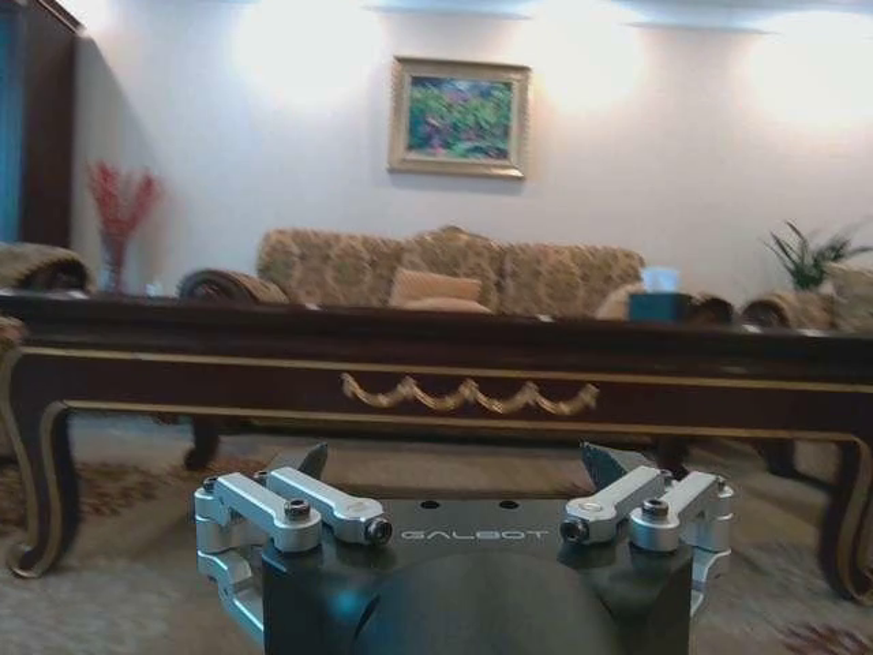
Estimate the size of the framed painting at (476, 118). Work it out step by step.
Physical size ~ 78.2 cm
Endpoints: (393, 114), (528, 121)
Apparent size = sqrt((528 - 393)**2 + (121 - 114)**2) = 135 px
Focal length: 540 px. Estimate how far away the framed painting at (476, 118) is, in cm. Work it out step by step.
Depth = focal length * physical size / apparent size = 540 * 78.2 / 135 = 312.8 cm
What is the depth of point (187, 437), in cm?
205.9
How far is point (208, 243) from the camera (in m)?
3.054
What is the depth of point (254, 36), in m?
3.067
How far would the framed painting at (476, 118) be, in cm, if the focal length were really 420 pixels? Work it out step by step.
Depth = focal length * physical size / apparent size = 420 * 78.2 / 135 = 243.3 cm
